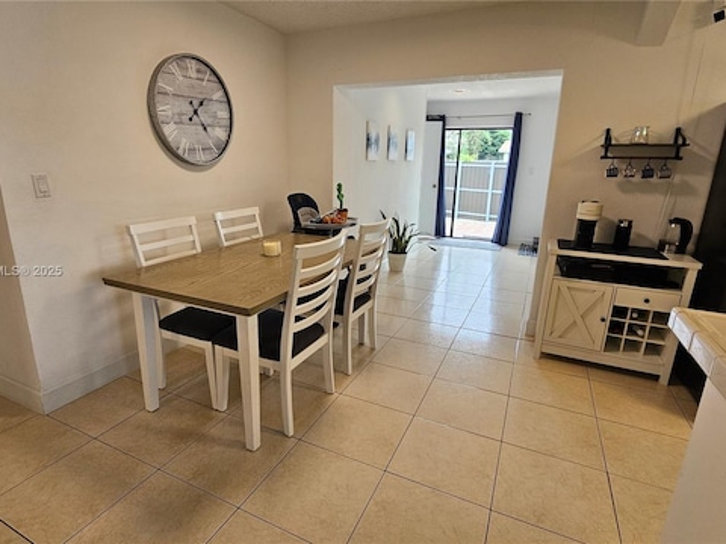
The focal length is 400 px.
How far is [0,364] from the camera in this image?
214 cm

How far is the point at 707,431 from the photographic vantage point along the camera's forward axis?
37.9 inches

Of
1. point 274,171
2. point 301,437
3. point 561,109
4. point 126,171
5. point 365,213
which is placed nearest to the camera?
point 301,437

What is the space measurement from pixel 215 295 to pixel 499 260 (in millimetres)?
4656

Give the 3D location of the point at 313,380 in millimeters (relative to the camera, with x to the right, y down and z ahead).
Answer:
(-306, 664, 2453)

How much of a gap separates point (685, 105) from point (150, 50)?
3277 millimetres

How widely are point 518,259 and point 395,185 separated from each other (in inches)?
80.0

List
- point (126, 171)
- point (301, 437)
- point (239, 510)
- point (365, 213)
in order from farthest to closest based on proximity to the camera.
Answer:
point (365, 213) > point (126, 171) > point (301, 437) > point (239, 510)

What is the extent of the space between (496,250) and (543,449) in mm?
4694

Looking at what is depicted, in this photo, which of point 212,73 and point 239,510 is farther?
point 212,73

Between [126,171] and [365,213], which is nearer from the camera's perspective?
[126,171]

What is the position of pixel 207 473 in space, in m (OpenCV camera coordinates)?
(-0.67, 0.87, 1.70)

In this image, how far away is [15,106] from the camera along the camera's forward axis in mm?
1781

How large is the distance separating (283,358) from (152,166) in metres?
1.55

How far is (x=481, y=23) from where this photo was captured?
289 centimetres

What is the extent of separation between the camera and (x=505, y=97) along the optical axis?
633 centimetres

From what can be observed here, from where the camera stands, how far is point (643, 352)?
2562 millimetres

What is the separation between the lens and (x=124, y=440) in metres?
1.88

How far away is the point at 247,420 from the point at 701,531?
5.10 ft

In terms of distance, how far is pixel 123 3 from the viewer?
7.20 feet

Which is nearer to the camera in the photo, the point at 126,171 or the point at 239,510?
the point at 239,510

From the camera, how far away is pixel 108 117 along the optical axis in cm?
218

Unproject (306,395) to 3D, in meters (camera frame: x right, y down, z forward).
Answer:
(-0.33, 0.71, 2.29)
